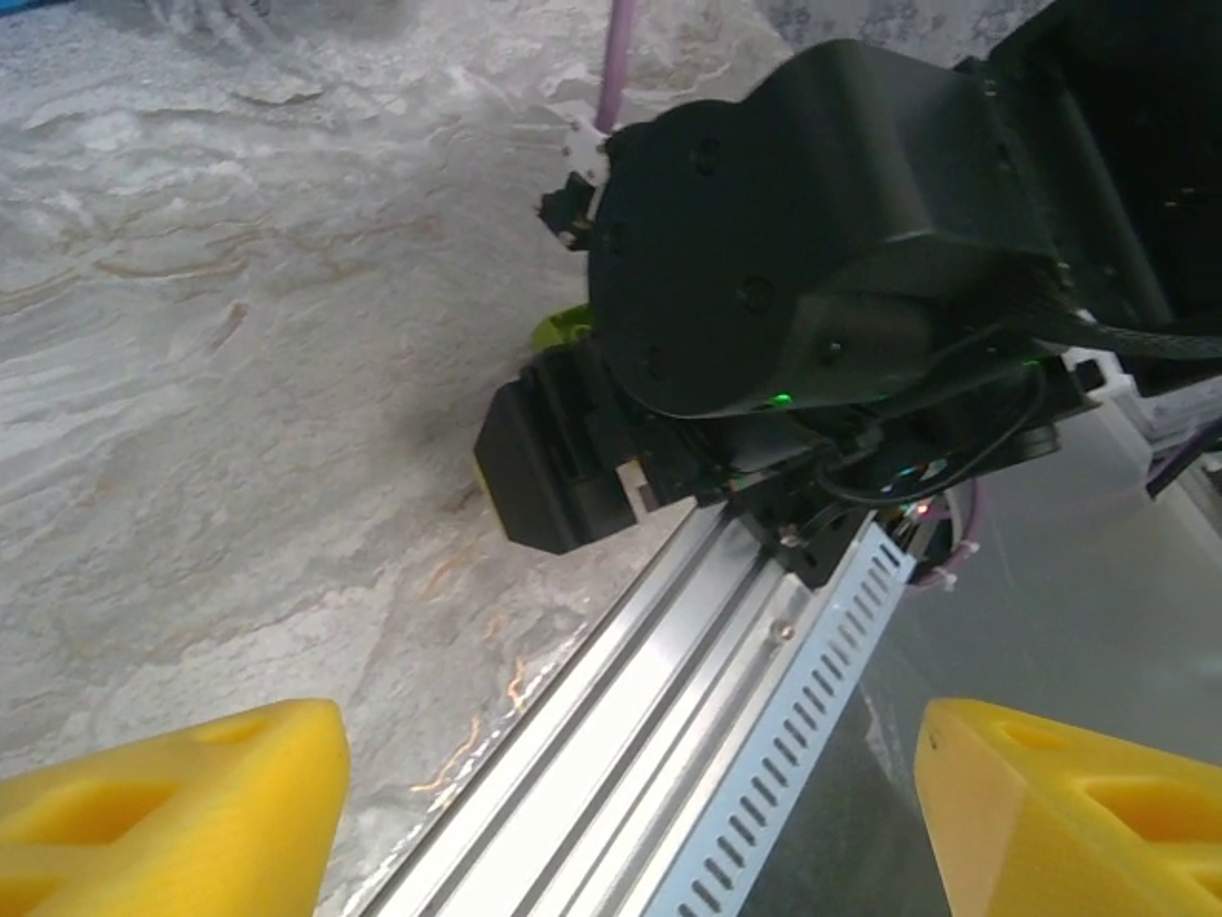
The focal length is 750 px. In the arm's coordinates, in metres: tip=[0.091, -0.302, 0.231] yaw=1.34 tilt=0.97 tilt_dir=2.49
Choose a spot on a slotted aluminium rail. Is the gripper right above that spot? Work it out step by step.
Slotted aluminium rail: pixel (669, 765)
Going straight down, the gripper lands at: (327, 765)
Gap right in the image ≈ 0.146 m
Gap up in the image ≈ 0.001 m
Image right, in the arm's axes = (cos(yaw), sin(yaw)) = (cos(1.34), sin(1.34)) = (0.229, 0.973)
Image up, in the arm's axes = (-sin(yaw), cos(yaw)) = (-0.973, 0.229)
Move = gap right × image right + gap up × image up = 0.146 × (0.229, 0.973) + 0.001 × (-0.973, 0.229) = (0.032, 0.142) m
Target = tip + move = (0.091, -0.302) + (0.032, 0.142) = (0.123, -0.160) m
Distance to move = √(0.032² + 0.142²) = 0.146 m
Lined up (within 0.02 m)? 0.146 ≥ 0.02, so no
